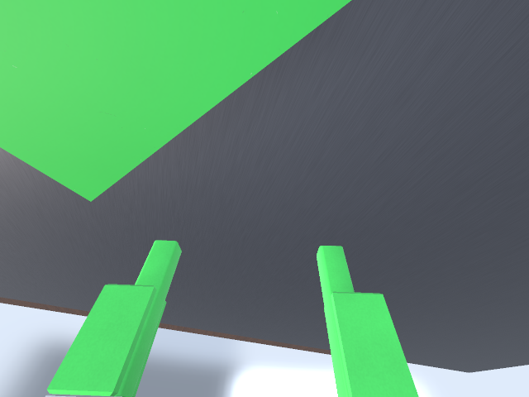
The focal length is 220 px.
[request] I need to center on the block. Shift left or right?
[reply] left
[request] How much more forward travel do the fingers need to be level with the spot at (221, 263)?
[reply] 6.2 cm
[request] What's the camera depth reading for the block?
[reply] 6.1 cm
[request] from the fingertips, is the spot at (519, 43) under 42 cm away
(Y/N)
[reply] Y
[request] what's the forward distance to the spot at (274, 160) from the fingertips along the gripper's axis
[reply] 6.0 cm
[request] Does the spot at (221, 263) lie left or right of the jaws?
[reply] left
